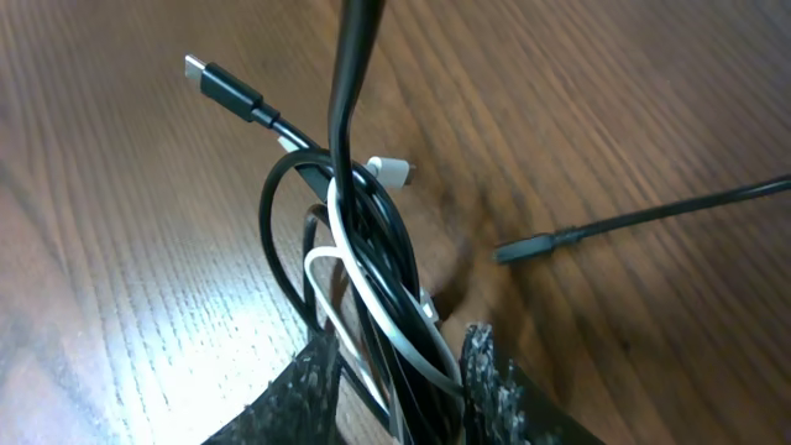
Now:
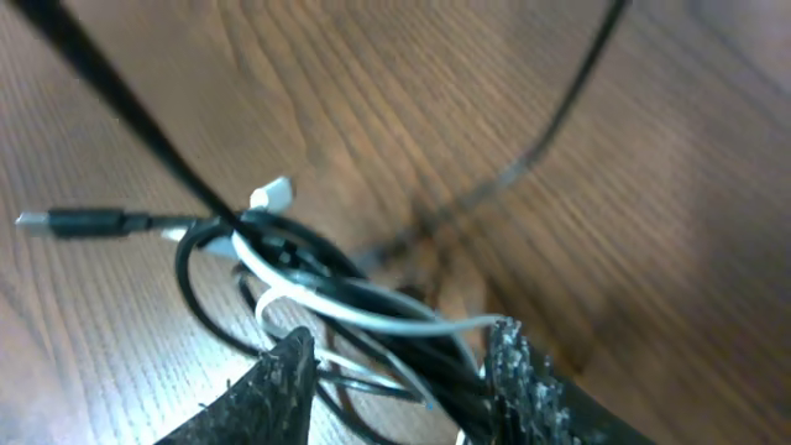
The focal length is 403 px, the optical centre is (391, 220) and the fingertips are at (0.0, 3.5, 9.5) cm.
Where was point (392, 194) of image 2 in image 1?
[444, 140]
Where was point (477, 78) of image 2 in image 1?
[549, 22]
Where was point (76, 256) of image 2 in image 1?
[95, 168]
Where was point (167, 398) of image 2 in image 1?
[184, 325]
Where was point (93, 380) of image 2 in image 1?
[108, 297]
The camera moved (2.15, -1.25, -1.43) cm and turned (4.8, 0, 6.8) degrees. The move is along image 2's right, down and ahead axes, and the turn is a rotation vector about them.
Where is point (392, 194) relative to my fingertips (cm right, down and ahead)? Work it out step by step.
Same point in image 1: (444, 140)
Lens distortion: small
Corrected for the turn = (444, 140) rotated by (-4.8, 0, -6.8) degrees = (436, 169)
Disparity in x = 436 - 392 = 44 px
Pixels from centre = 436 - 391 = 45 px
Depth = (focal length · move right - pixels from centre · move ahead) / disparity = (403 · 2.15 - 45 · (-1.43)) / 44 = (866.45 - (-64.35)) / 44 = 930.8 / 44 = 21.2 cm
Right of the camera = (x - centre x) · depth / focal length = (392 - 391) · 21.2 / 403 = 0.1 cm
Down from the camera = (y - centre y) · depth / focal length = (194 - 220) · 21.2 / 403 = -1.4 cm
Offset = (right, down, depth) - fingertips = (0.1, -1.4, 21.2) - (0.0, 3.5, 9.5) = (0.1, -4.9, 11.7) cm
Between the fingers? no
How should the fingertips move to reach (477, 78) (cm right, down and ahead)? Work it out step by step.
Same point in image 1: (549, 22)
Lens distortion: small
Corrected for the turn = (549, 22) rotated by (-4.8, 0, -6.8) degrees = (521, 46)
Disparity in x = 521 - 477 = 44 px
Pixels from centre = 521 - 391 = 130 px
Depth = (focal length · move right - pixels from centre · move ahead) / disparity = (403 · 2.15 - 130 · (-1.43)) / 44 = (866.45 - (-185.9)) / 44 = 1052.35 / 44 = 23.9 cm
Right of the camera = (x - centre x) · depth / focal length = (477 - 391) · 23.9 / 403 = 5.1 cm
Down from the camera = (y - centre y) · depth / focal length = (78 - 220) · 23.9 / 403 = -8.4 cm
Offset = (right, down, depth) - fingertips = (5.1, -8.4, 23.9) - (0.0, 3.5, 9.5) = (5.1, -11.9, 14.4) cm
Between the fingers? no
